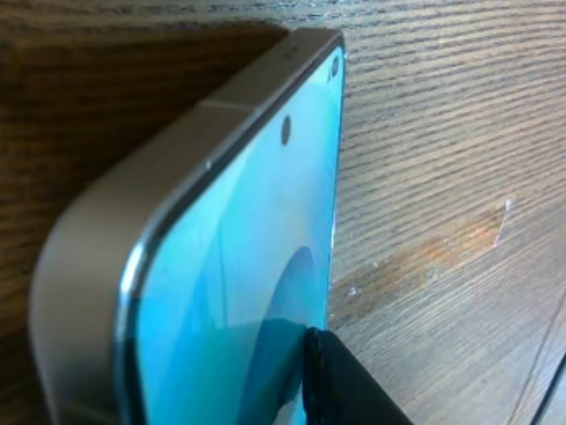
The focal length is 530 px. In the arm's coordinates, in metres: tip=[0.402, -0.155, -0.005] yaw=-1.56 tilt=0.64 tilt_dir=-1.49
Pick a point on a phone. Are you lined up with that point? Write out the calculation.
Phone: pixel (182, 279)
Going straight down, the gripper lands at: (241, 354)
Error right in the image ≈ -0.024 m
Error up in the image ≈ 0.039 m
Image right, in the arm's axes = (cos(yaw), sin(yaw)) = (cos(-1.56), sin(-1.56)) = (0.011, -1.000)
Image up, in the arm's axes = (-sin(yaw), cos(yaw)) = (1.000, 0.011)
Move = error right × image right + error up × image up = -0.024 × (0.011, -1.000) + 0.039 × (1.000, 0.011) = (0.039, 0.024) m
Target = tip + move = (0.402, -0.155) + (0.039, 0.024) = (0.441, -0.131) m
Distance to move = √(0.039² + 0.024²) = 0.046 m
Lined up (within 0.02 m)? 0.046 ≥ 0.02, so no
